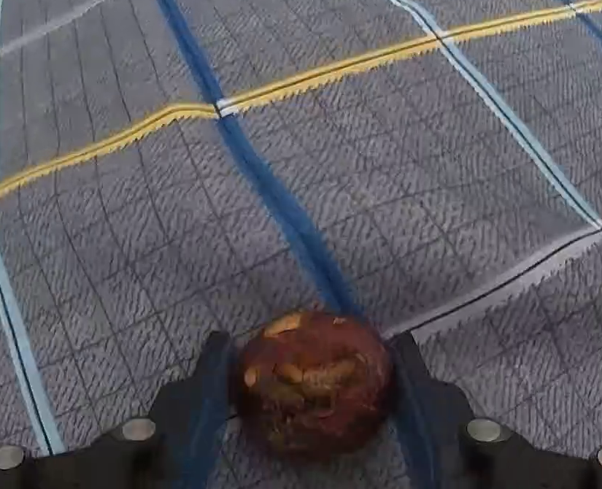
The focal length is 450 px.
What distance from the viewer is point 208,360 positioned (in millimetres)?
104

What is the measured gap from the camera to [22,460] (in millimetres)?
64

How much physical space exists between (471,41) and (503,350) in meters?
0.141

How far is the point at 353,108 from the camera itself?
0.544ft

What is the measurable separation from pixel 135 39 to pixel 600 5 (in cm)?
27.2

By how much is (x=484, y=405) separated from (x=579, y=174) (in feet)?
0.331

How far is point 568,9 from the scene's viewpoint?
19.9 centimetres

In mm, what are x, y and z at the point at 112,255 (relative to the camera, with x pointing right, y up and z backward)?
(-62, -4, -138)

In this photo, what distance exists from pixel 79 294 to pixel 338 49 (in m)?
0.141

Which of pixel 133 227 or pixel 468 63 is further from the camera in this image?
pixel 468 63

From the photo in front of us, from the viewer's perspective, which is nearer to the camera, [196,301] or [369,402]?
[369,402]

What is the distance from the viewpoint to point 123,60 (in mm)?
179

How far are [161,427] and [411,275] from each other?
0.262 feet

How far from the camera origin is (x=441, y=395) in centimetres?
9.0

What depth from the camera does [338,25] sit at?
186 mm

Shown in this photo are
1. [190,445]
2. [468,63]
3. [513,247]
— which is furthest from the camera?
[468,63]

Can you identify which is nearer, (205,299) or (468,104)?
(205,299)

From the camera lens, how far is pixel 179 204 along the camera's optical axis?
14.0 centimetres

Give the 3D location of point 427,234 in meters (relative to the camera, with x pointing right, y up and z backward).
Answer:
(0.037, 0.003, -0.128)

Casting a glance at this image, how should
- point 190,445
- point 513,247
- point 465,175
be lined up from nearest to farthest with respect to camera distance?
point 190,445 → point 513,247 → point 465,175

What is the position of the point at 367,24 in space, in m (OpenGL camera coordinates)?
(0.030, 0.101, -0.186)

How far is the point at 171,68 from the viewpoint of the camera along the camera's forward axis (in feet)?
0.576

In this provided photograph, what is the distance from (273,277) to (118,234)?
0.055 m
